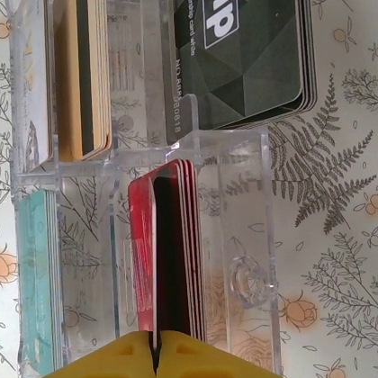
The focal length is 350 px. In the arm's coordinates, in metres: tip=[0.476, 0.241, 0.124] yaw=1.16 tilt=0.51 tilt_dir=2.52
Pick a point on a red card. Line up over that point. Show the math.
Red card: pixel (143, 261)
Going straight down, the gripper lands at: (130, 291)
Gap right in the image ≈ -0.002 m
Gap up in the image ≈ 0.023 m
Image right, in the arm's axes = (cos(yaw), sin(yaw)) = (cos(1.16), sin(1.16)) = (0.399, 0.917)
Image up, in the arm's axes = (-sin(yaw), cos(yaw)) = (-0.917, 0.399)
Move = gap right · image right + gap up · image up = -0.002 · (0.399, 0.917) + 0.023 · (-0.917, 0.399) = (-0.022, 0.007) m
New position = tip + move = (0.476, 0.241) + (-0.022, 0.007) = (0.454, 0.248) m
Length of the move = √((-0.022)² + 0.007²) = 0.023 m
Lined up before the move (within 0.02 m)? 0.023 ≥ 0.02, so no
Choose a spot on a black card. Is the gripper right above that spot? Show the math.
Black card: pixel (242, 54)
Going straight down, the gripper lands at: (130, 291)
Gap right in the image ≈ 0.028 m
Gap up in the image ≈ 0.083 m
Image right, in the arm's axes = (cos(yaw), sin(yaw)) = (cos(1.16), sin(1.16)) = (0.399, 0.917)
Image up, in the arm's axes = (-sin(yaw), cos(yaw)) = (-0.917, 0.399)
Move = gap right · image right + gap up · image up = 0.028 · (0.399, 0.917) + 0.083 · (-0.917, 0.399) = (-0.065, 0.059) m
New position = tip + move = (0.476, 0.241) + (-0.065, 0.059) = (0.411, 0.300) m
Length of the move = √((-0.065)² + 0.059²) = 0.088 m
Lined up (within 0.02 m)? 0.088 ≥ 0.02, so no
